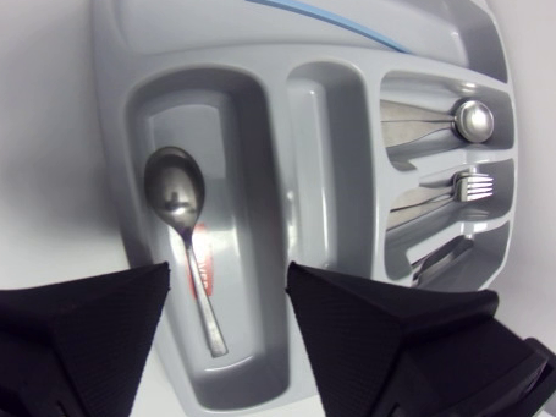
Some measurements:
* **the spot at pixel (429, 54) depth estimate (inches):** 8
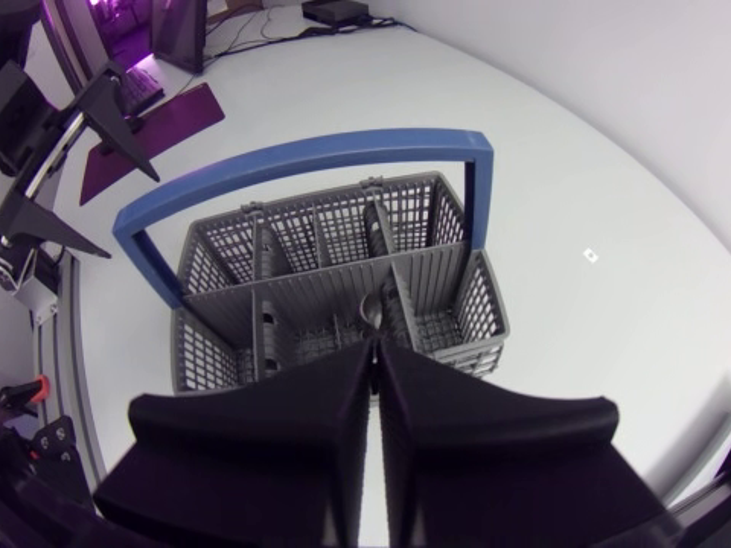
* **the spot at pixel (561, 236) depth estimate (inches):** 14
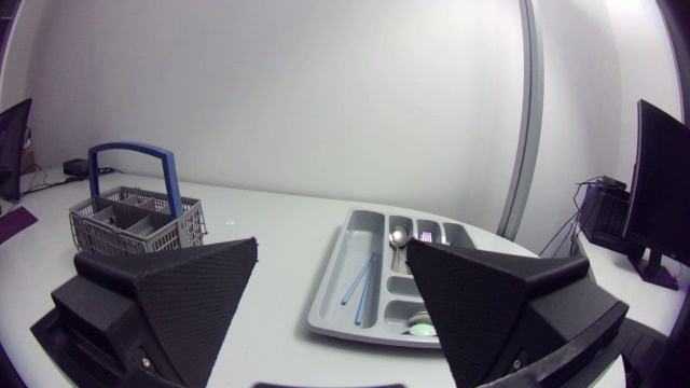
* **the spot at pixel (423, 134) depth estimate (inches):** 30
